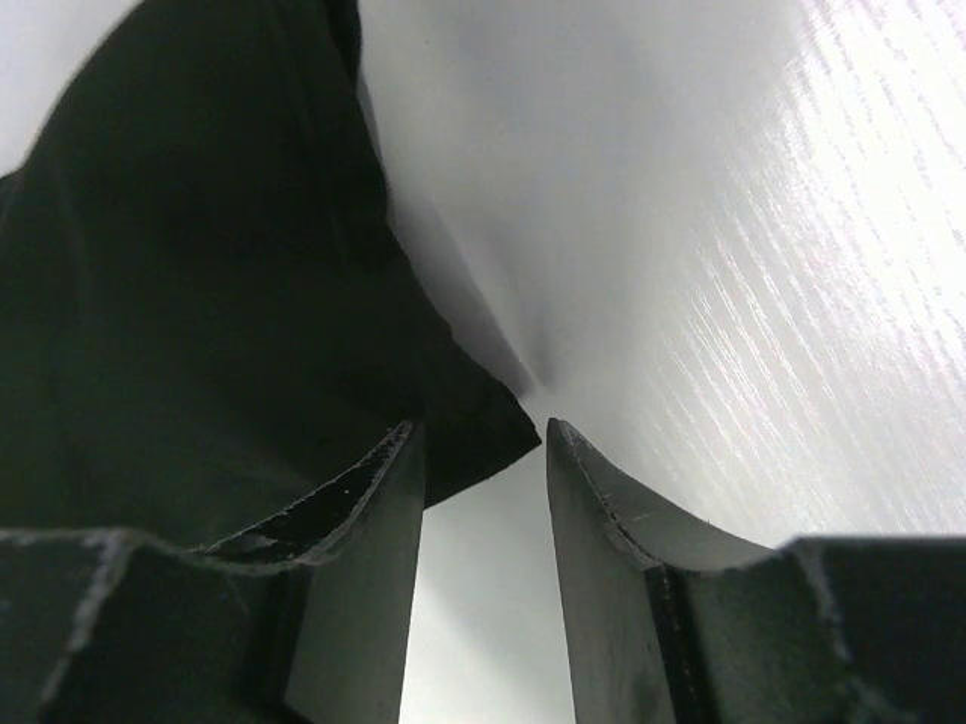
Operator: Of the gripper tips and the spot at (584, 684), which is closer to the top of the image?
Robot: the gripper tips
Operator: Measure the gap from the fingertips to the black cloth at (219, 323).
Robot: 3.3 in
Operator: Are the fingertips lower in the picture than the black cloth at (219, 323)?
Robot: yes
